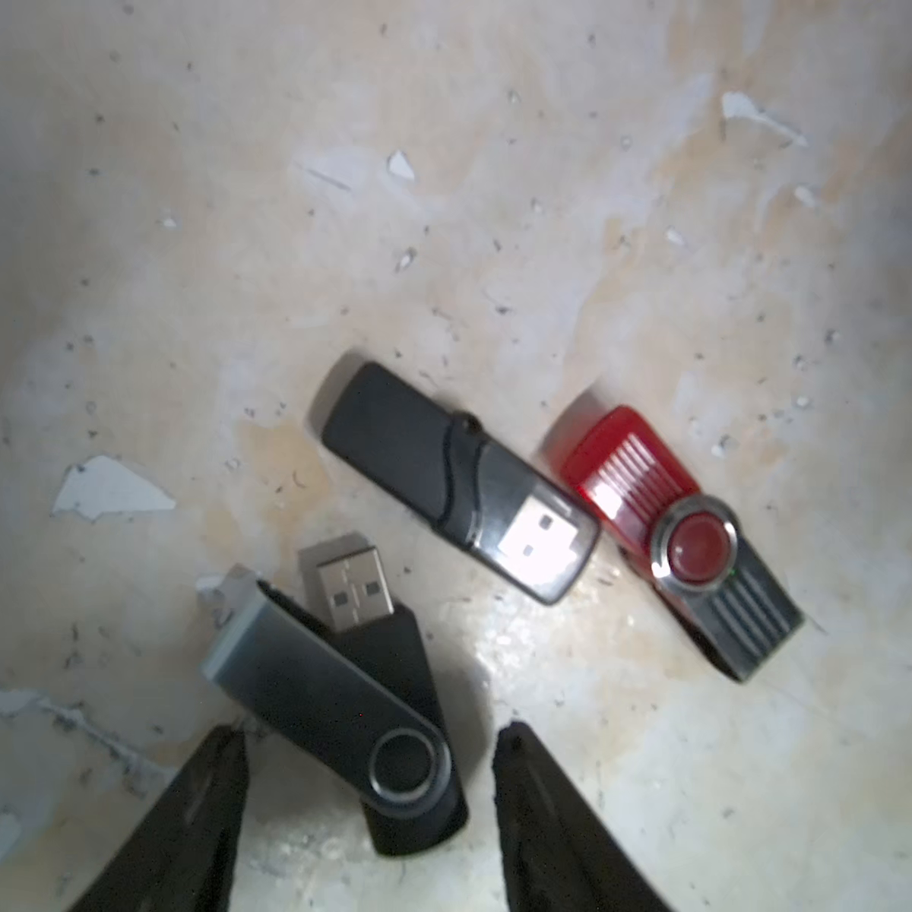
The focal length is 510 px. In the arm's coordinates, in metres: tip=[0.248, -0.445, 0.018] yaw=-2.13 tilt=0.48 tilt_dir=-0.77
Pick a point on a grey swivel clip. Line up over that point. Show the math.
Grey swivel clip: at (327, 685)
Where the gripper would land: (382, 745)
Error right in the image ≈ -0.010 m
Error up in the image ≈ 0.014 m
Image right, in the arm's axes = (cos(yaw), sin(yaw)) = (cos(-2.13), sin(-2.13)) = (-0.531, -0.848)
Image up, in the arm's axes = (-sin(yaw), cos(yaw)) = (0.848, -0.531)
Move = error right * image right + error up * image up = -0.010 * (-0.531, -0.848) + 0.014 * (0.848, -0.531) = (0.017, 0.001) m
New position = tip + move = (0.248, -0.445) + (0.017, 0.001) = (0.265, -0.444) m
Length of the move = sqrt(0.017^2 + 0.001^2) = 0.017 m
Lined up before moving (within 0.02 m)? 0.017 < 0.02, so yes
